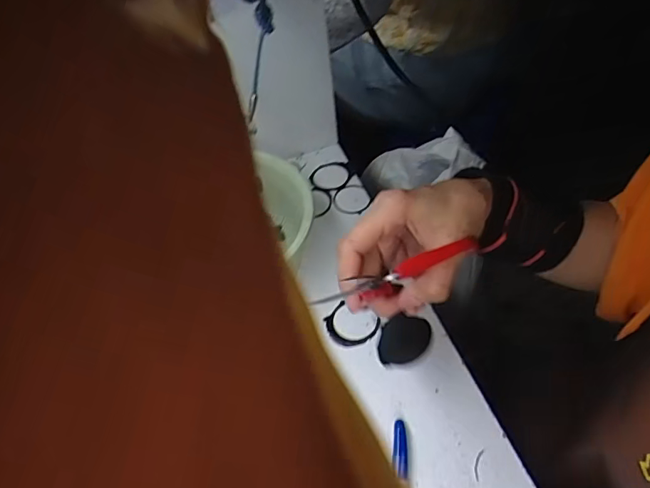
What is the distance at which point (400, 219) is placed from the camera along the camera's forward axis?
0.976ft

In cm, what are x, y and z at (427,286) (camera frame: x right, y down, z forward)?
(6.5, 2.7, 29.6)

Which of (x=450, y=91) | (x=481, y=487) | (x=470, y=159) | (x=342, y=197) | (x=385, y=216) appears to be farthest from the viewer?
(x=450, y=91)

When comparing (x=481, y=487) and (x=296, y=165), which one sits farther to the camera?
(x=296, y=165)

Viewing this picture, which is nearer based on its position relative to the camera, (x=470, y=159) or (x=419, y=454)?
(x=419, y=454)

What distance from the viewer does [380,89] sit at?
992mm

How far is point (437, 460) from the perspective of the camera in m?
0.351

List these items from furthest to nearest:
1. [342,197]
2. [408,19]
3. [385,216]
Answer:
[408,19]
[342,197]
[385,216]

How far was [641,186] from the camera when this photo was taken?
358 mm

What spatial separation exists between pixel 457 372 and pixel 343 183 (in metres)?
0.251

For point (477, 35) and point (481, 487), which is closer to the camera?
point (481, 487)

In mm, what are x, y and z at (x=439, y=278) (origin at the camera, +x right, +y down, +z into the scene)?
(71, 22, 293)

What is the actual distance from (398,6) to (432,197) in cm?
71.7

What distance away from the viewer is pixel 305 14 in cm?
47.9

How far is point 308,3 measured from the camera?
462 millimetres

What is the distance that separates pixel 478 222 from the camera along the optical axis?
0.306m

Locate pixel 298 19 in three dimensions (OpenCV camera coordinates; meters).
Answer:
(-0.027, -0.231, 0.487)

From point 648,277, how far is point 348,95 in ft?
2.479

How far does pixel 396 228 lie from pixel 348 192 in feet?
0.783

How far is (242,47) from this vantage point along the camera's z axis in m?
0.464

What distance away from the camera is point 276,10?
47.2cm

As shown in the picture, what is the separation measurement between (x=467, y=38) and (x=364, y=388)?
759mm

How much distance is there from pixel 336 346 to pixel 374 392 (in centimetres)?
5.3
